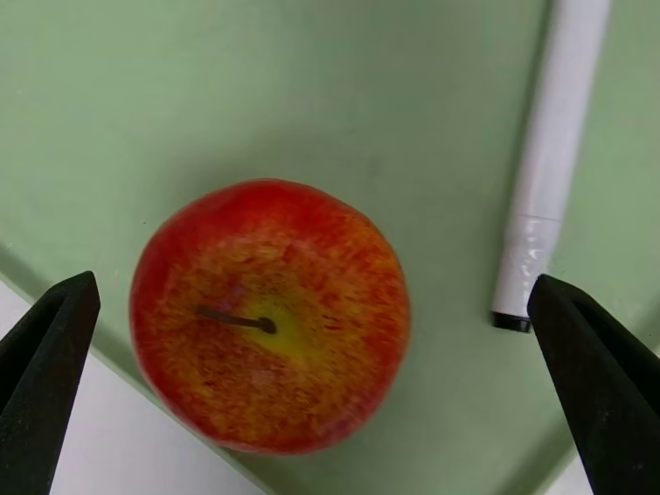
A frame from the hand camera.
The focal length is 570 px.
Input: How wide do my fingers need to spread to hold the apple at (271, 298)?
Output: The apple at (271, 298): about 7.2 centimeters.
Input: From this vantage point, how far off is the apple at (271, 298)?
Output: Close to 14.4 centimeters.
